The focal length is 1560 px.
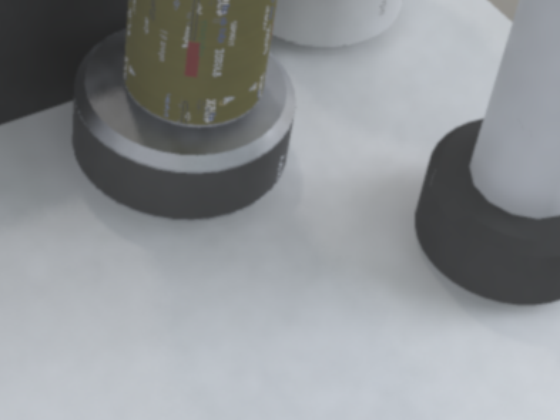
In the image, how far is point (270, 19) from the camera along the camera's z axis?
554 mm

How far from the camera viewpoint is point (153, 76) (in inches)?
22.04

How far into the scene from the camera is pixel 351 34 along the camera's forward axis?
0.66 metres

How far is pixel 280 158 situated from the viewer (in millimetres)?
595

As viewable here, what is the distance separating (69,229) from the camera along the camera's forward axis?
1.908ft

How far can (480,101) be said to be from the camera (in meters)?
0.66
